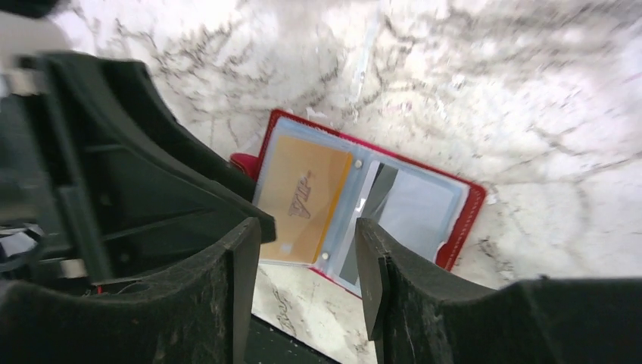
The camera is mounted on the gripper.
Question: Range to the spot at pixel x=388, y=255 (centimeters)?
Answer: 10 cm

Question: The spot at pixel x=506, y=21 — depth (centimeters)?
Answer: 18 cm

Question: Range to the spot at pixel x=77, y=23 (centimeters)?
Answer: 35 cm

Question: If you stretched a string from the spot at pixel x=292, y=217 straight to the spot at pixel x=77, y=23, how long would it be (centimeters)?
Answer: 34 cm

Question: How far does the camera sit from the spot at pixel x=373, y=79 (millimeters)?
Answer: 218 mm

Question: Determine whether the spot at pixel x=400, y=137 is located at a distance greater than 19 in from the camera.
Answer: no

